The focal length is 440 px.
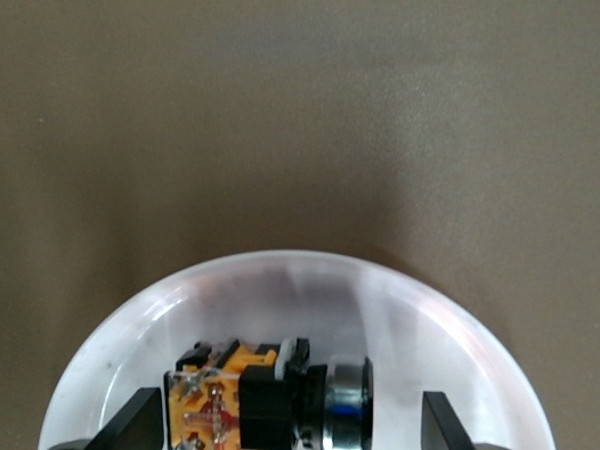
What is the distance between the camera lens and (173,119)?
164 millimetres

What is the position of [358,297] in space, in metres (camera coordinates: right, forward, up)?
(0.021, 0.154, -0.026)

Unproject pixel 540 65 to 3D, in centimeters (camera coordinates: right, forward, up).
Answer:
(8.4, 15.1, 5.6)

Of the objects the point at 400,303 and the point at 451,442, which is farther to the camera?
the point at 400,303

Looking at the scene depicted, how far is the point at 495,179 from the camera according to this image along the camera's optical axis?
15.7 centimetres

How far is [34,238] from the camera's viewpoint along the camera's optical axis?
0.174 meters

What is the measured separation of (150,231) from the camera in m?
0.170

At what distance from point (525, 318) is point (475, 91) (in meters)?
0.086

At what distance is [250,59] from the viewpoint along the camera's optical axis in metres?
0.159

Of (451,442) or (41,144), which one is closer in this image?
(451,442)

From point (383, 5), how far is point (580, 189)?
0.316ft

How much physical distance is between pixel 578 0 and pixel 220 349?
0.562ft

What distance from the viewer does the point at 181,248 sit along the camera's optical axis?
0.169 m

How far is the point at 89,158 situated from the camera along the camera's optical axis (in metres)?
0.169

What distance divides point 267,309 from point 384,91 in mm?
88

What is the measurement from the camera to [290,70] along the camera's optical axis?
15.9 centimetres

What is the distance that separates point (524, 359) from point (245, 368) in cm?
10.7

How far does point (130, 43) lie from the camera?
16.2 cm

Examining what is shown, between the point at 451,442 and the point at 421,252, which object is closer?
the point at 451,442

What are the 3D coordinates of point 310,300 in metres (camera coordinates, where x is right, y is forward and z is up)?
(0.004, 0.157, -0.027)

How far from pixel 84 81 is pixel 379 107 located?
0.107 m
